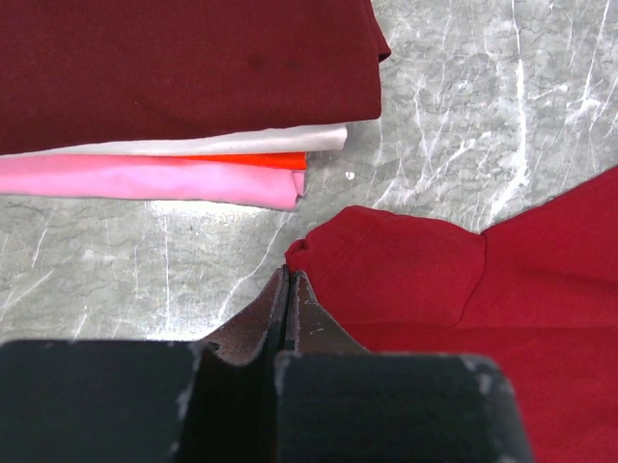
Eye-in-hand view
Give me the range from the camera to the spot at pixel (528, 43). -> About 31cm
Which of these is closer to the viewer: the spot at pixel (267, 97) or the spot at pixel (445, 182)? -> The spot at pixel (267, 97)
What's the z-distance of the spot at pixel (355, 159) from the camera? -> About 30cm
Range to the spot at pixel (439, 115)? -> About 30cm
Quick one: depth of the spot at pixel (87, 37)? -> About 17cm
How far off is the spot at pixel (67, 327) from whoever took this picture? -> About 28cm
